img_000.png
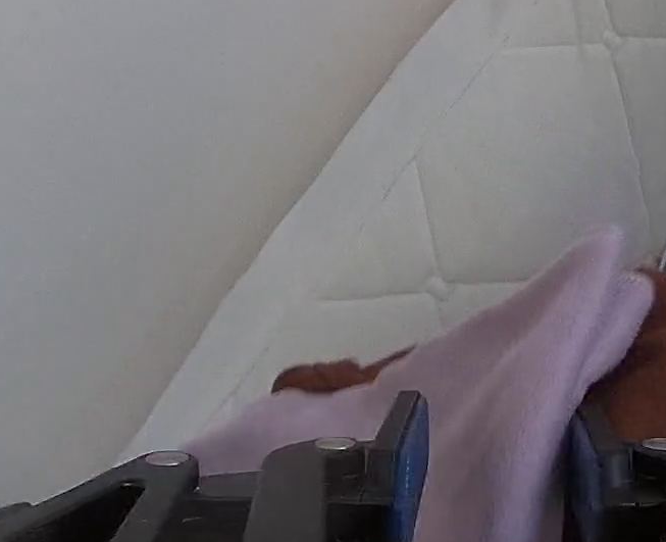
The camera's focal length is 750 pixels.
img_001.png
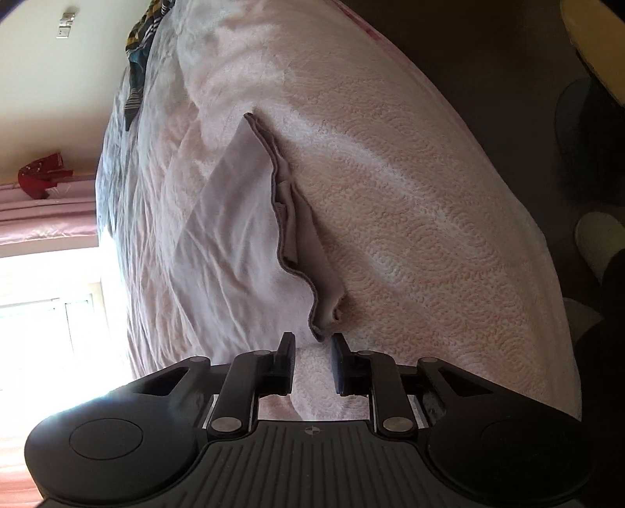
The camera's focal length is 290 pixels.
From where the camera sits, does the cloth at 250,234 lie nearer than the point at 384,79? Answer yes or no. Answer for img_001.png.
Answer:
no
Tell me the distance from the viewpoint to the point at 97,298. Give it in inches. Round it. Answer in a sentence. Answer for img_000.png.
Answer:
That's 27 inches.
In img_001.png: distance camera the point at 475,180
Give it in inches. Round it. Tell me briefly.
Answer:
Looks like 5 inches.
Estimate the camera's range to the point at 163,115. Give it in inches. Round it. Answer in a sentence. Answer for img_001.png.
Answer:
It's about 16 inches away.
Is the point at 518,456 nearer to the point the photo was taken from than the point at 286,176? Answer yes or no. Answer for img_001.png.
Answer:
yes
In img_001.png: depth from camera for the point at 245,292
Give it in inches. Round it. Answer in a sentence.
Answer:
I'd say 10 inches.
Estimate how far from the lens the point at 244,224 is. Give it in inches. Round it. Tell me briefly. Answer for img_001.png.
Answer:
Approximately 10 inches.
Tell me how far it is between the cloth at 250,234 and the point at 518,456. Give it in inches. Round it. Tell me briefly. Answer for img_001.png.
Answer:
Roughly 9 inches.
